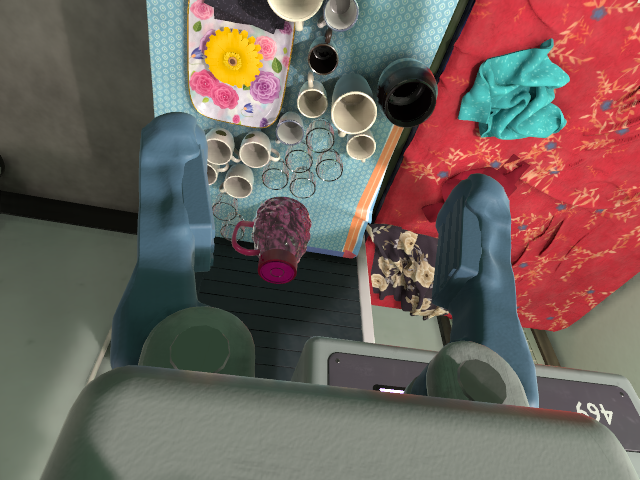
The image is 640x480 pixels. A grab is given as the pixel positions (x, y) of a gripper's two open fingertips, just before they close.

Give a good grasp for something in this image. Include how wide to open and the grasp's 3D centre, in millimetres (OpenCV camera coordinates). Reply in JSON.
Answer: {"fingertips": [[327, 97], [375, 90]], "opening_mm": 90, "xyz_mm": [59, -272, 744]}

